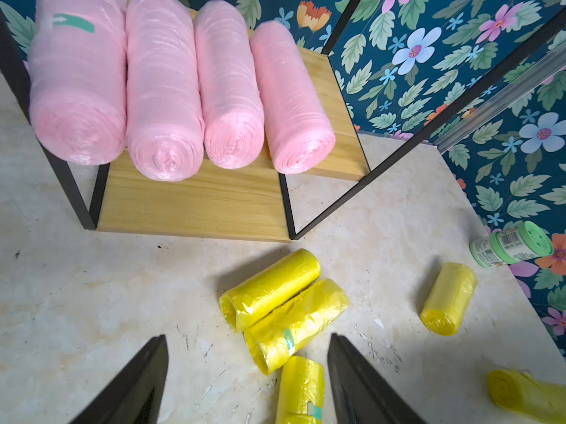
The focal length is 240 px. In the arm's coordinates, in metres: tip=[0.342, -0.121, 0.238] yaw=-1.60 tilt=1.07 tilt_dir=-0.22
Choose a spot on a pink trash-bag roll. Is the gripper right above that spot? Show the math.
Pink trash-bag roll: at (76, 58)
Going straight down, the gripper lands at: (189, 365)
Error right in the image ≈ -0.105 m
Error up in the image ≈ 0.128 m
Image right, in the arm's axes = (cos(yaw), sin(yaw)) = (cos(-1.60), sin(-1.60)) = (-0.029, -1.000)
Image up, in the arm's axes = (-sin(yaw), cos(yaw)) = (1.000, -0.029)
Move = error right × image right + error up × image up = -0.105 × (-0.029, -1.000) + 0.128 × (1.000, -0.029) = (0.131, 0.101) m
Goal = tip + move = (0.342, -0.121) + (0.131, 0.101) = (0.473, -0.020) m
Distance to move = √(0.131² + 0.101²) = 0.165 m
Lined up (within 0.02 m)? 0.165 ≥ 0.02, so no
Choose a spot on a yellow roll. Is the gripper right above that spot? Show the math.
Yellow roll: at (246, 304)
Going straight down, the gripper lands at: (189, 365)
Error right in the image ≈ 0.052 m
Error up in the image ≈ 0.057 m
Image right, in the arm's axes = (cos(yaw), sin(yaw)) = (cos(-1.60), sin(-1.60)) = (-0.029, -1.000)
Image up, in the arm's axes = (-sin(yaw), cos(yaw)) = (1.000, -0.029)
Move = error right × image right + error up × image up = 0.052 × (-0.029, -1.000) + 0.057 × (1.000, -0.029) = (0.055, -0.054) m
Goal = tip + move = (0.342, -0.121) + (0.055, -0.054) = (0.397, -0.175) m
Distance to move = √(0.055² + (-0.054)²) = 0.077 m
Lined up (within 0.02 m)? 0.077 ≥ 0.02, so no
